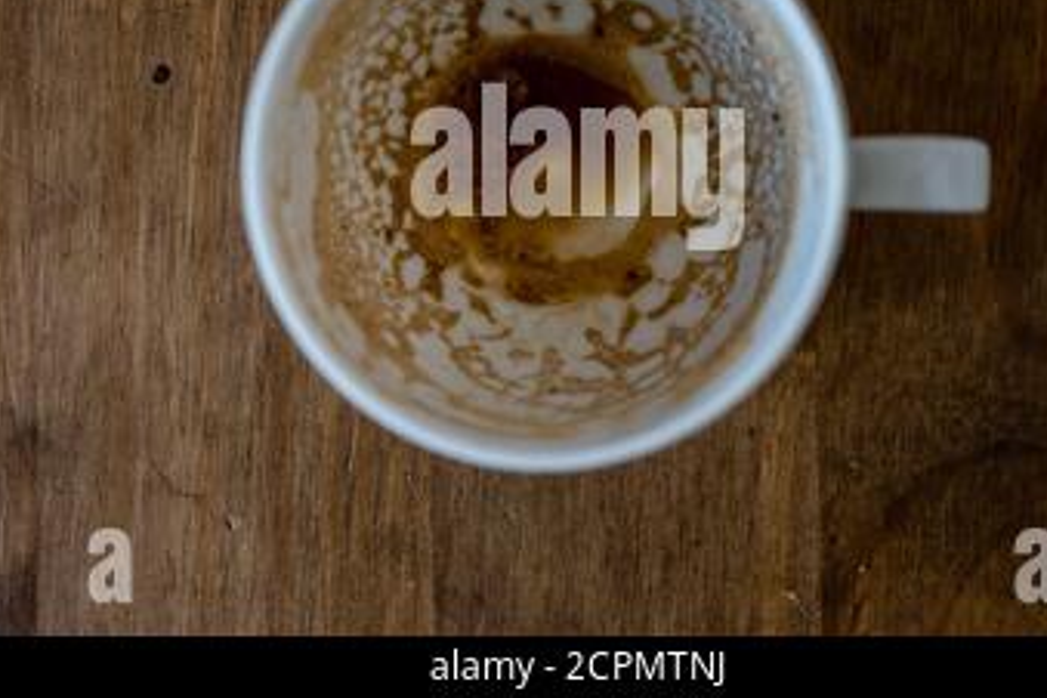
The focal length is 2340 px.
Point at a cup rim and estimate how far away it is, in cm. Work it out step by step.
Pixel: (782, 288)
Endpoints: (264, 47), (826, 288)
Size in the image = √((826 − 264)² + (288 − 47)²) = 611 px
Actual size ≈ 8.7 cm
Distance from the camera = focal length × actual size / size in the image = 2340 × 8.7 / 611 = 33.3 cm
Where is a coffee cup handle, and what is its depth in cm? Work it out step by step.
Pixel: (918, 174)
Endpoints: (850, 171), (986, 177)
Size in the image = √((986 − 850)² + (177 − 171)²) = 136 px
Actual size ≈ 2.0 cm
Distance from the camera = focal length × actual size / size in the image = 2340 × 2.0 / 136 = 34.4 cm
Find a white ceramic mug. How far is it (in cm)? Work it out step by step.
Pixel: (520, 396)
Endpoints: (242, 180), (983, 162)
Size in the image = √((983 − 242)² + (180 − 162)²) = 741 px
Actual size ≈ 10.7 cm
Distance from the camera = focal length × actual size / size in the image = 2340 × 10.7 / 741 = 33.8 cm
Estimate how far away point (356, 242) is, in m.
0.363
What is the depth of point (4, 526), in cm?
39.8
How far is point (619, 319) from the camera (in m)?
0.375
